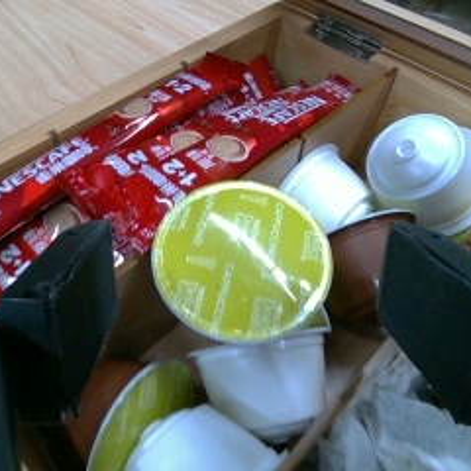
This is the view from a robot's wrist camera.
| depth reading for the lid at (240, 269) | 12.1 centimeters |
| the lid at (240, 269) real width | 5.1 centimeters |
